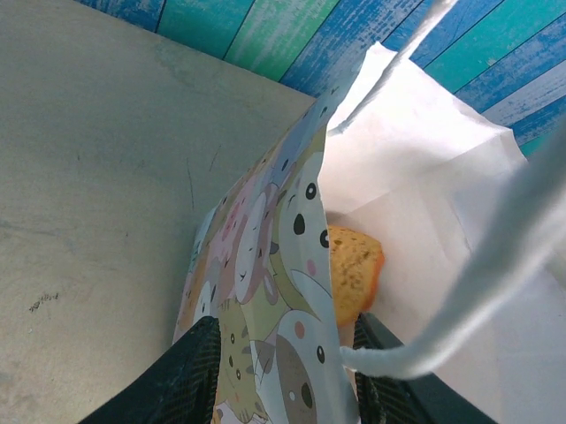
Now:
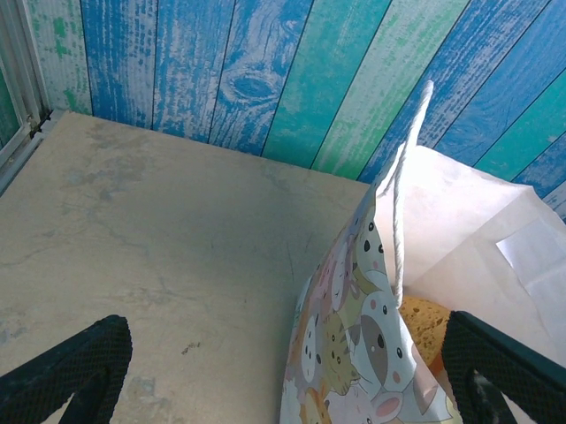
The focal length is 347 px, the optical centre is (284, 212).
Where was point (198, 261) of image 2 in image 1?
[55, 180]
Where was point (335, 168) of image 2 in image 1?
[255, 63]
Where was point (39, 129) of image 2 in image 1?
out of view
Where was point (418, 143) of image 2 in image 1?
[357, 45]
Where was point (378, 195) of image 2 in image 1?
[330, 131]
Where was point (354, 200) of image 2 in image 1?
[274, 108]
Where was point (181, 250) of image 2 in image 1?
[27, 162]
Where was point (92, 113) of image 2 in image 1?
out of view
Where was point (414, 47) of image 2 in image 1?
out of view
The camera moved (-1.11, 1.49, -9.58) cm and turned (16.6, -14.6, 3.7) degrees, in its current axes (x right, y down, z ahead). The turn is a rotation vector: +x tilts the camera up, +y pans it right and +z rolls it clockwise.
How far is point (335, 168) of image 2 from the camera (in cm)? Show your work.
Same point in image 1: (255, 63)
Lens distortion: small
With the camera's turn undone = (255, 63) rotated by (-16.6, 14.6, -3.7) degrees = (338, 170)
Shift in x = 338 - 335 = 3 px, too small to triangulate
Depth ~ 64.5 cm
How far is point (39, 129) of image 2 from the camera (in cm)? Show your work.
Same point in image 1: out of view, so can't triangulate
Depth ~ 52.3 cm
